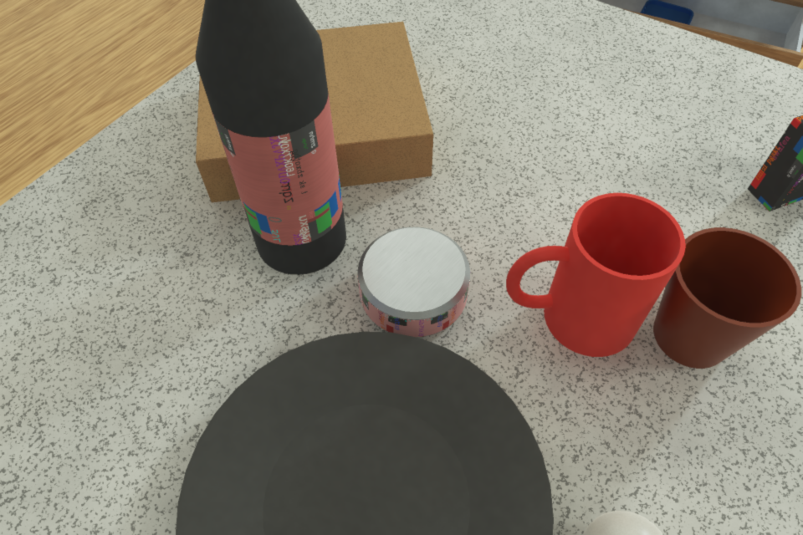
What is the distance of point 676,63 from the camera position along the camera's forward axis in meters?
0.66

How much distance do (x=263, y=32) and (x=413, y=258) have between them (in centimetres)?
19.9

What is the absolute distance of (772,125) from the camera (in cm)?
60.5

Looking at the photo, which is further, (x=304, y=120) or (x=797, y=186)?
(x=797, y=186)

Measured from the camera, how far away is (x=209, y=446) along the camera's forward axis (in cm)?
40.8

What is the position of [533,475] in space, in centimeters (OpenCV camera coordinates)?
(8.3, 13.2, 39.7)

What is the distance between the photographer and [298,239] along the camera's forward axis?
0.47 meters

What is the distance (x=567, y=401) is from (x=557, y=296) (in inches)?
2.95

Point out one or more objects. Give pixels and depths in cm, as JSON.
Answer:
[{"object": "can", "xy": [413, 281], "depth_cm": 46.2}, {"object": "mug", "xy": [596, 292], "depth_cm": 40.3}]

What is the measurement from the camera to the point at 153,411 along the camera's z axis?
1.452 feet

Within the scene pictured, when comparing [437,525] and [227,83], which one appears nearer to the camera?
[227,83]

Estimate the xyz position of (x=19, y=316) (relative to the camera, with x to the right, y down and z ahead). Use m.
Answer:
(-0.297, 0.038, 0.488)

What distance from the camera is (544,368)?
460 millimetres

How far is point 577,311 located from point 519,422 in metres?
0.09

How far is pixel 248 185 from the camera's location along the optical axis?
1.409 feet

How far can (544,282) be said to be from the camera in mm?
502

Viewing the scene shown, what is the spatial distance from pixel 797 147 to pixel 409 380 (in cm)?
35.7

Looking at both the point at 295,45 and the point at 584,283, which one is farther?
the point at 584,283
